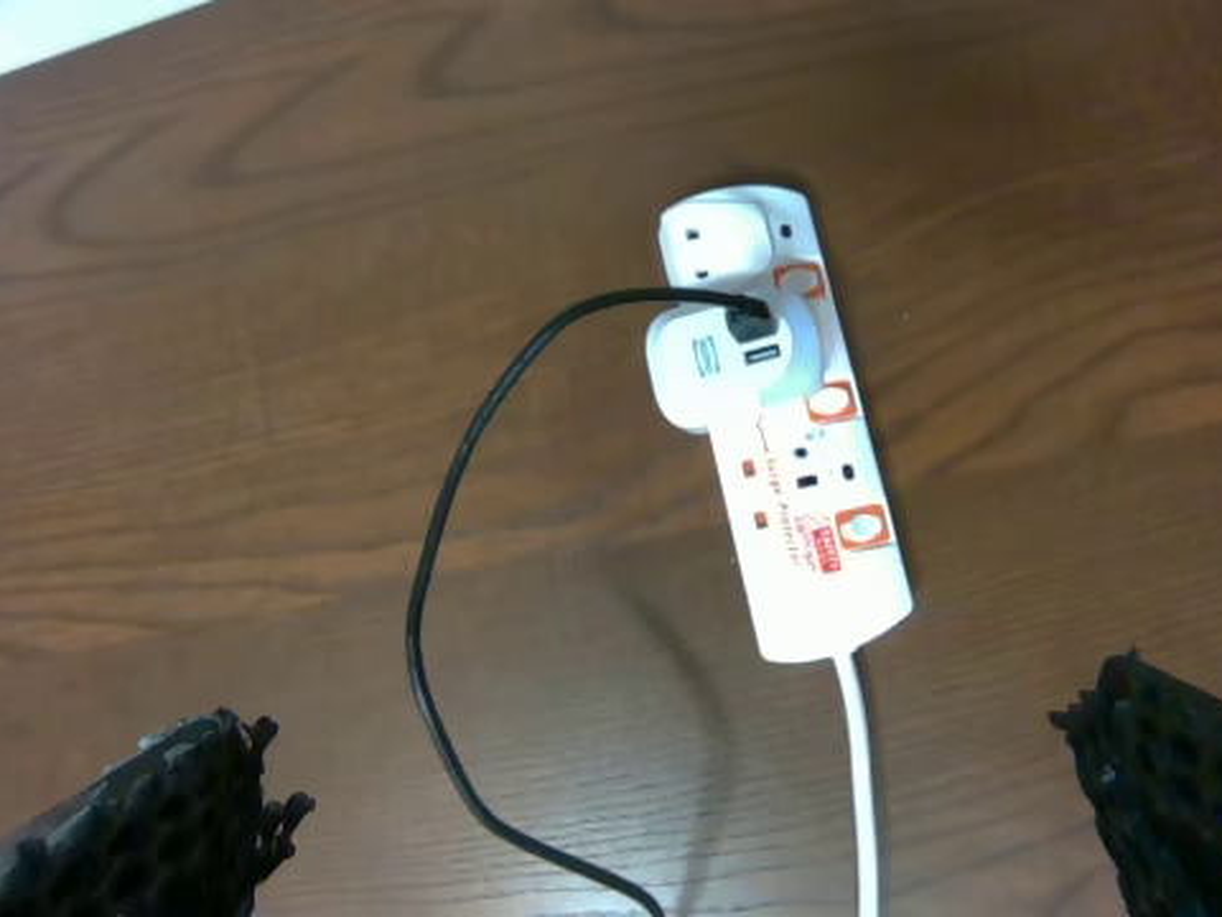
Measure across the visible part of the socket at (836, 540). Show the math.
True size ≈ 6.8 cm
Opposite edges: (738, 566), (896, 525)
Size in pixels = sqrt((896 - 738)^2 + (566 - 525)^2) = 163 px
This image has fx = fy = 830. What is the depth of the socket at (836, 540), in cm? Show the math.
Depth = focal length * true size / size in pixels = 830 * 6.8 / 163 = 34.6 cm
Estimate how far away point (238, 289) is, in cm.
44.3
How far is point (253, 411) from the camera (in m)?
0.43
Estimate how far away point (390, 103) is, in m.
0.44
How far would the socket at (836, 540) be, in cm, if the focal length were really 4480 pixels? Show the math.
Depth = focal length * true size / size in pixels = 4480 * 6.8 / 163 = 186.9 cm
